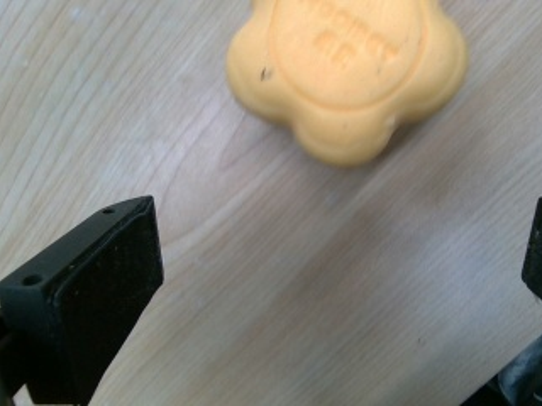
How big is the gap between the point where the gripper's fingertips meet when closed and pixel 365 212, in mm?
23

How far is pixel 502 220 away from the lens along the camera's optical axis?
0.396 feet

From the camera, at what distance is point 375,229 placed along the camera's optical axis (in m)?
0.129

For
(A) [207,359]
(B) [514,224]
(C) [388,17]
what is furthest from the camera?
(A) [207,359]

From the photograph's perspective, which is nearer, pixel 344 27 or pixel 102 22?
pixel 344 27

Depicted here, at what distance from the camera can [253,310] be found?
143 mm

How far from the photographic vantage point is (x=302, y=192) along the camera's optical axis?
0.131m

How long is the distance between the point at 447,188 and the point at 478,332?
0.182 ft

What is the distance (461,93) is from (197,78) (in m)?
0.090

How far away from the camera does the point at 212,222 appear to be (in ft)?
0.457

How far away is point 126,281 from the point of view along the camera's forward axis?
0.078 meters

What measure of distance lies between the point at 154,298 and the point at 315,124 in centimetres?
9.8

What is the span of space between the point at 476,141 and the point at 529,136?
0.017 m

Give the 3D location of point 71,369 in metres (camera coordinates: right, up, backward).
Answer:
(-0.032, -0.027, -0.063)

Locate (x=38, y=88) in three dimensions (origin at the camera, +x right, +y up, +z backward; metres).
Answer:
(-0.085, 0.042, -0.142)

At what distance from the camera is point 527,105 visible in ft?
0.372

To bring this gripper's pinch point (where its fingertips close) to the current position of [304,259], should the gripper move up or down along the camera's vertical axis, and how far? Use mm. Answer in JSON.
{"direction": "down", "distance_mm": 19}

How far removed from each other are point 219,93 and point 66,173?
2.62 inches

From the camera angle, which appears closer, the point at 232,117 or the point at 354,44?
the point at 354,44

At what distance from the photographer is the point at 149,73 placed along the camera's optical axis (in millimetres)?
133

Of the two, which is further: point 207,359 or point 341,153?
point 207,359

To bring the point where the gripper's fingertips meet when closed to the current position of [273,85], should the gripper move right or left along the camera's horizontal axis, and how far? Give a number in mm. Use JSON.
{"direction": "left", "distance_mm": 19}

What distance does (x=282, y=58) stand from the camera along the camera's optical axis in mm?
92

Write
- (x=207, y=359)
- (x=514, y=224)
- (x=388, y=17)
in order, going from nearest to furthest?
(x=388, y=17) < (x=514, y=224) < (x=207, y=359)

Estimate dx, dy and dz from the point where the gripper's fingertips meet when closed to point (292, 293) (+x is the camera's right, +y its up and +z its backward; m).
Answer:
(-0.012, -0.032, -0.029)

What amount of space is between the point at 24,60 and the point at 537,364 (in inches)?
8.60

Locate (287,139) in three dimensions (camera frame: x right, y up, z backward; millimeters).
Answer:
(6, 22, -129)
